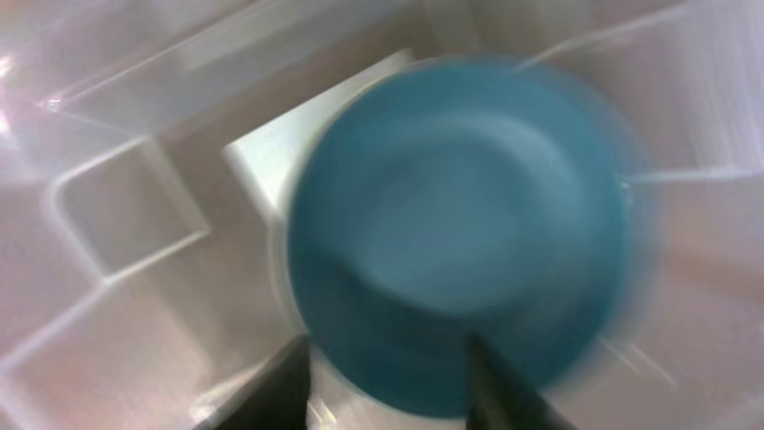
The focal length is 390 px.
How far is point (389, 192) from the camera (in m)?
0.253
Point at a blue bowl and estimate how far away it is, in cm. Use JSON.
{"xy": [457, 239], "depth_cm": 26.5}
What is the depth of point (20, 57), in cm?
22.8
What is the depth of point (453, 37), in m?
0.259
